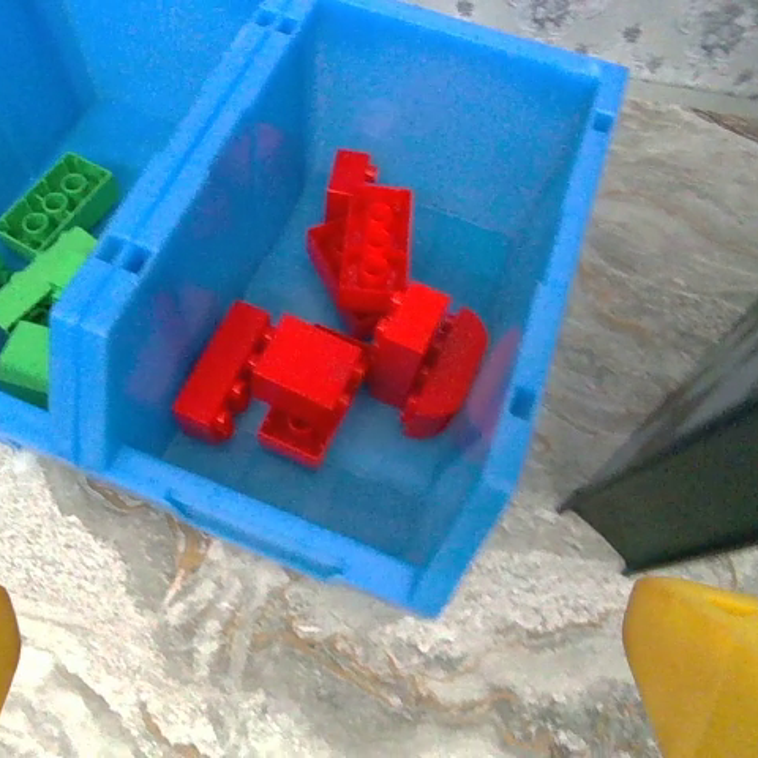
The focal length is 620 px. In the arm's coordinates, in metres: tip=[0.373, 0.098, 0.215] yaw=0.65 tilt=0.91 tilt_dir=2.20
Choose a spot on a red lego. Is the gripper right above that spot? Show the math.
Red lego: at (213, 394)
Going straight down, the gripper lands at: (311, 662)
Gap right in the image ~ -0.044 m
Gap up in the image ~ 0.111 m
Image right, in the arm's axes = (cos(yaw), sin(yaw)) = (cos(0.65), sin(0.65)) = (0.796, 0.605)
Image up, in the arm's axes = (-sin(yaw), cos(yaw)) = (-0.605, 0.796)
Move = gap right * image right + gap up * image up = -0.044 * (0.796, 0.605) + 0.111 * (-0.605, 0.796) = (-0.102, 0.062) m
New position = tip + move = (0.373, 0.098) + (-0.102, 0.062) = (0.271, 0.160) m
Distance to move = sqrt((-0.102)**2 + 0.062**2) = 0.119 m
Lined up (within 0.02 m)? 0.119 >= 0.02, so no
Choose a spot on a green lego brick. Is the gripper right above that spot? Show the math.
Green lego brick: at (78, 193)
Going straight down, the gripper lands at: (311, 662)
Gap right in the image ~ -0.127 m
Gap up in the image ~ 0.236 m
Image right, in the arm's axes = (cos(yaw), sin(yaw)) = (cos(0.65), sin(0.65)) = (0.796, 0.605)
Image up, in the arm's axes = (-sin(yaw), cos(yaw)) = (-0.605, 0.796)
Move = gap right * image right + gap up * image up = -0.127 * (0.796, 0.605) + 0.236 * (-0.605, 0.796) = (-0.244, 0.111) m
New position = tip + move = (0.373, 0.098) + (-0.244, 0.111) = (0.129, 0.209) m
Distance to move = sqrt((-0.244)**2 + 0.111**2) = 0.268 m
Lined up (within 0.02 m)? 0.268 >= 0.02, so no
